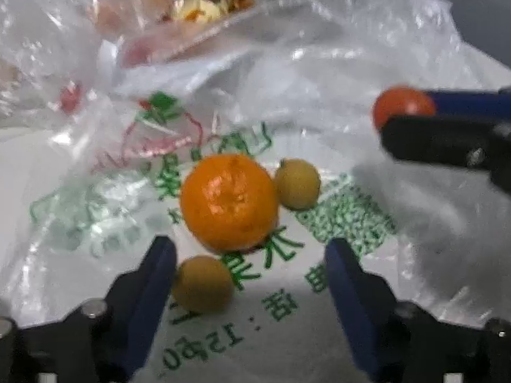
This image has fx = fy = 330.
[request] Does the orange at (229, 204) measure wider than 1.2 inches?
[reply] yep
[request] Down or up: in the picture, where is the orange at (229, 204) compared with the tomato at (396, 100)?
[reply] down
[request] camera fixed. does the tomato at (396, 100) move left or right to get centred horizontally?
[reply] left
[request] From the camera's view, to reach the tomato at (396, 100), which way must the orange at (229, 204) travel horizontally?
[reply] right
